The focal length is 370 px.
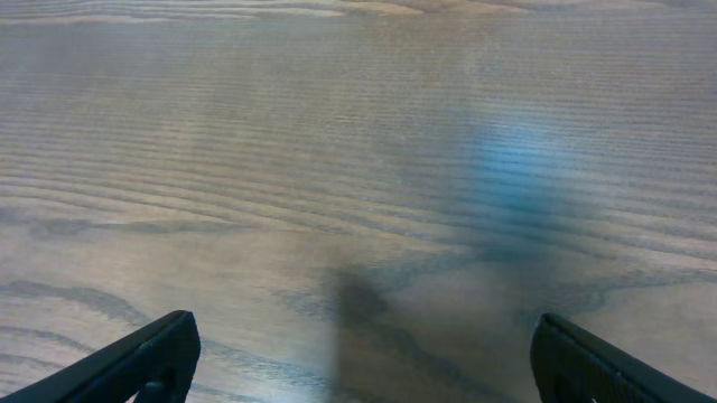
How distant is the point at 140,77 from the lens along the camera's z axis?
292 millimetres

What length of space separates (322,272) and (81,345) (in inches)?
5.52

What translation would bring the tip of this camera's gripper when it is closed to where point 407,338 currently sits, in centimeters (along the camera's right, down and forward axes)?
(2.3, 3.1, 7.8)

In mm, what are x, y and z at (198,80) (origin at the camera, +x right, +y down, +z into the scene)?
(-126, -95, 279)

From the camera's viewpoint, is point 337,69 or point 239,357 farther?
point 337,69

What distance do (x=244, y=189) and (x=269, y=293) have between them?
69 mm

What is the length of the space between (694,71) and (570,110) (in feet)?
0.248

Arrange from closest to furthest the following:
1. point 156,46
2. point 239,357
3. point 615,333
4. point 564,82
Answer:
point 615,333
point 239,357
point 564,82
point 156,46

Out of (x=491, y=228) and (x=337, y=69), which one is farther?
(x=337, y=69)

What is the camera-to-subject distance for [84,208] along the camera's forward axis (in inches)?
9.51

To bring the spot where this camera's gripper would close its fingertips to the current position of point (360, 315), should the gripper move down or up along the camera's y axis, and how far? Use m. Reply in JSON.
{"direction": "down", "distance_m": 0.023}

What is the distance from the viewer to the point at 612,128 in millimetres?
205

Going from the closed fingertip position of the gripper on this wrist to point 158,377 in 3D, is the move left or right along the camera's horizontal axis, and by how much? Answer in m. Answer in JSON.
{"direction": "left", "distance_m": 0.044}

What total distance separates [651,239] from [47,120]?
0.417 m

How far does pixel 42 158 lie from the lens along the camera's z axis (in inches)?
10.62

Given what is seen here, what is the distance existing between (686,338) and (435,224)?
0.118 m

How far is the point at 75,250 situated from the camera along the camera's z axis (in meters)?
0.228

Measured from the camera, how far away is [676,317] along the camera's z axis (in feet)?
0.524

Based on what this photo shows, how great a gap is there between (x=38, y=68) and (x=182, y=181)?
0.217m

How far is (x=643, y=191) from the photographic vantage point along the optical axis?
186mm

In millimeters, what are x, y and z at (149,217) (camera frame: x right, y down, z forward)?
(-135, 10, 229)

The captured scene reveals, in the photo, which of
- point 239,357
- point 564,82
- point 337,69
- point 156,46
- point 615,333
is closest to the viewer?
point 615,333

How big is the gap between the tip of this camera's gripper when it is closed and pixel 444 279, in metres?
0.098

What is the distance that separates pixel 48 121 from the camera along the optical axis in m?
0.287

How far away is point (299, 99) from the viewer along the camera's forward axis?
9.95 inches

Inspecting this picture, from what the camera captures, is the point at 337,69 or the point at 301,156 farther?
the point at 337,69

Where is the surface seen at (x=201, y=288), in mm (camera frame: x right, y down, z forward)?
(-90, 48, 202)
